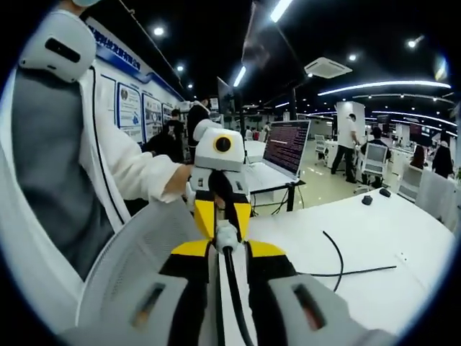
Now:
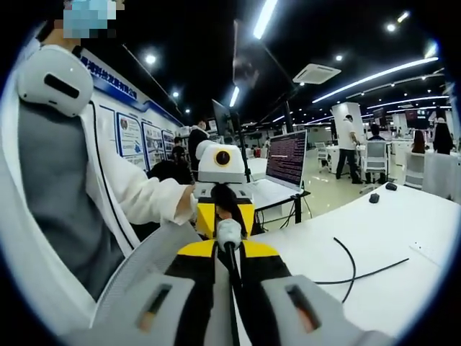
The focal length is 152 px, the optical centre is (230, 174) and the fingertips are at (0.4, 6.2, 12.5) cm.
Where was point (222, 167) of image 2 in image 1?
[221, 154]
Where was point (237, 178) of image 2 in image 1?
[235, 166]
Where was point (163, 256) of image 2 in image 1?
[152, 230]
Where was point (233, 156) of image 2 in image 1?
[234, 144]
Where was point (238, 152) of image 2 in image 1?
[240, 139]
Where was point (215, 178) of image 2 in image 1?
[212, 164]
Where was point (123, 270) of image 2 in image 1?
[112, 246]
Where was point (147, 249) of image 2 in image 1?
[137, 225]
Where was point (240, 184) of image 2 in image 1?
[237, 172]
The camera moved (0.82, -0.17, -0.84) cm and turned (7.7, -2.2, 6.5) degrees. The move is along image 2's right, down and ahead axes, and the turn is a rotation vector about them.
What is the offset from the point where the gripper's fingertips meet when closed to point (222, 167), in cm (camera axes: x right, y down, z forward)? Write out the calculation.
Same point in image 1: (221, 154)
Lens distortion: small
Corrected for the turn = (221, 154) rotated by (-7.7, 2.2, -6.5) degrees = (226, 175)
Disparity in y = 175 − 167 = 8 px, too small to triangulate
Depth ≈ 25.1 cm
Right of the camera = (x − centre x) × depth / focal length = (222 − 230) × 25.1 / 152 = -1.3 cm
Down from the camera = (y − centre y) × depth / focal length = (167 − 174) × 25.1 / 152 = -1.2 cm
From the fingertips = (right, down, depth) − fingertips = (-1.3, -1.2, 25.1) − (0.4, 6.2, 12.5) = (-1.7, -7.4, 12.6) cm
Between the fingers? no
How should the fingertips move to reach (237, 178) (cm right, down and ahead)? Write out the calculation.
Same point in image 1: (235, 166)
Lens distortion: small
Corrected for the turn = (235, 166) rotated by (-7.7, 2.2, -6.5) degrees = (241, 186)
Disparity in y = 186 − 178 = 8 px, too small to triangulate
Depth ≈ 25.7 cm
Right of the camera = (x − centre x) × depth / focal length = (237 − 230) × 25.7 / 152 = 1.2 cm
Down from the camera = (y − centre y) × depth / focal length = (178 − 174) × 25.7 / 152 = 0.7 cm
From the fingertips = (right, down, depth) − fingertips = (1.2, 0.7, 25.7) − (0.4, 6.2, 12.5) = (0.8, -5.5, 13.2) cm
Between the fingers? no
